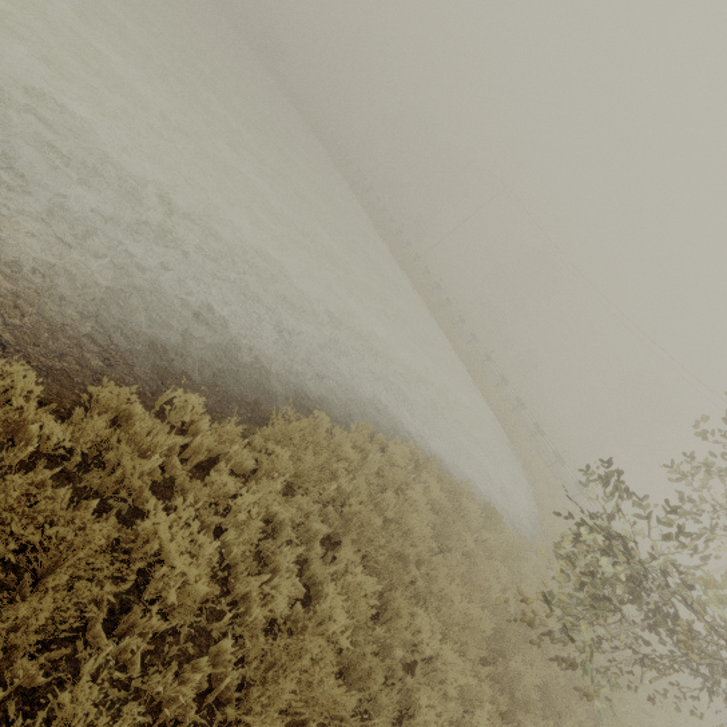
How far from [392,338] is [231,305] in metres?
9.50

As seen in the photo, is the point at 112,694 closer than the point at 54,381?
Yes

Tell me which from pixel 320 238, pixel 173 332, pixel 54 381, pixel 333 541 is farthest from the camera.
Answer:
pixel 320 238

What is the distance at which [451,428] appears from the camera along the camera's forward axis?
49.7 feet

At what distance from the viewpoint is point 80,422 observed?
402 cm

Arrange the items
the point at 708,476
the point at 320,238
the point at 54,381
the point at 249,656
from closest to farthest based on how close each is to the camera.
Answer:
the point at 249,656 → the point at 54,381 → the point at 708,476 → the point at 320,238

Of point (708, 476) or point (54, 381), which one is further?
point (708, 476)

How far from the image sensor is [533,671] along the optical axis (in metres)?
6.63

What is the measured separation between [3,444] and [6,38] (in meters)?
9.74

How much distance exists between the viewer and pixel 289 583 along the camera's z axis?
4.54m

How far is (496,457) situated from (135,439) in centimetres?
1581

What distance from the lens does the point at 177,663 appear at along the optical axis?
10.8 ft

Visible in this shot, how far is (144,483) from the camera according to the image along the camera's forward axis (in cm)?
411

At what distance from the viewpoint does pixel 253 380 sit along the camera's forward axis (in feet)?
23.7

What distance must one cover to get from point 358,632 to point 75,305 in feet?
17.0

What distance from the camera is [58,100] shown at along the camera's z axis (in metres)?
8.64

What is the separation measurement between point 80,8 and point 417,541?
750 inches

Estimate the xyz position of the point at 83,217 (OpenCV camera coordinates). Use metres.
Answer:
(-4.29, -2.24, 6.64)

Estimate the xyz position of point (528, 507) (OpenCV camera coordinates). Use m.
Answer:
(6.36, 5.53, 16.30)

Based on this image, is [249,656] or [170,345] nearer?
[249,656]

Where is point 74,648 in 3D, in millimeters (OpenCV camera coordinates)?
(-2110, 2084, 3122)

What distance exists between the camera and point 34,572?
323cm
